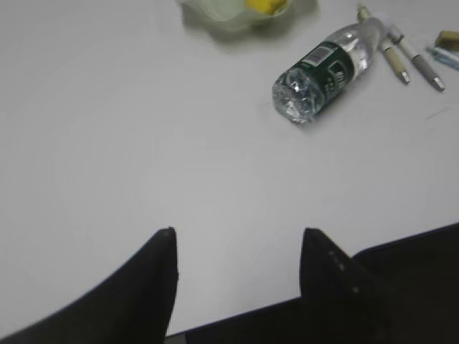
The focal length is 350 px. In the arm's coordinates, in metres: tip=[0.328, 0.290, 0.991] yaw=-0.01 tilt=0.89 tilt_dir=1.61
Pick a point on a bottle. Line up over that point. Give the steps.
Bottle: at (310, 85)
Where the gripper would land: (247, 324)
Error right in the picture ≈ 0.072 m
Error up in the picture ≈ 0.225 m
Picture right, in the arm's axes = (cos(yaw), sin(yaw)) = (cos(-0.01), sin(-0.01)) = (1.000, -0.010)
Picture up, in the arm's axes = (-sin(yaw), cos(yaw)) = (0.010, 1.000)
Move = error right × picture right + error up × picture up = 0.072 × (1.000, -0.010) + 0.225 × (0.010, 1.000) = (0.074, 0.224) m
Goal = tip + move = (0.328, 0.290) + (0.074, 0.224) = (0.402, 0.514) m
Length of the move = √(0.074² + 0.224²) = 0.236 m
Lined up before moving (within 0.02 m)? 0.236 ≥ 0.02, so no
